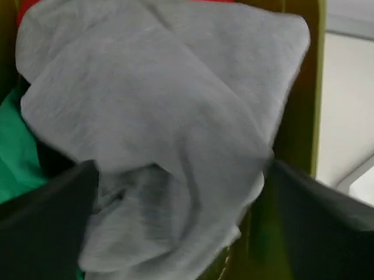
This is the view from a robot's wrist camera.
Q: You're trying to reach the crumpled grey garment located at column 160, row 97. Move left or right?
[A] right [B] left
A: [B]
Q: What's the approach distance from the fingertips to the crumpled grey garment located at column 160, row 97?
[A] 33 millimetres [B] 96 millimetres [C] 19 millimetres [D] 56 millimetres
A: [D]
